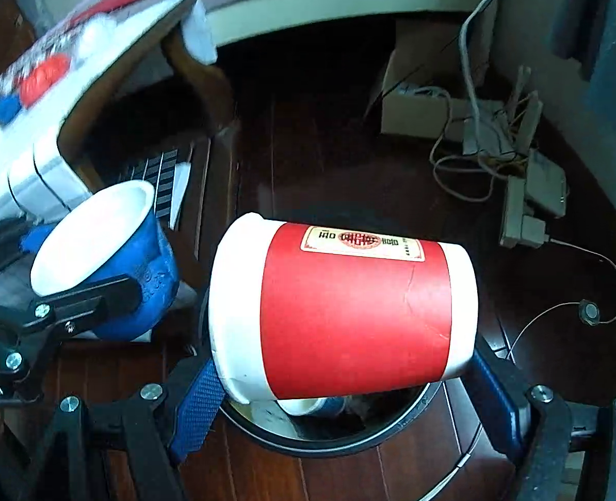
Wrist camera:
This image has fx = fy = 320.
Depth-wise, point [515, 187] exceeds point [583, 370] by 5 inches.
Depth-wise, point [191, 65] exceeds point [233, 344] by 18 inches.
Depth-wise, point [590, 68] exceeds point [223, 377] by 7 inches.
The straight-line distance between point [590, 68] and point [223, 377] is 21 inches.
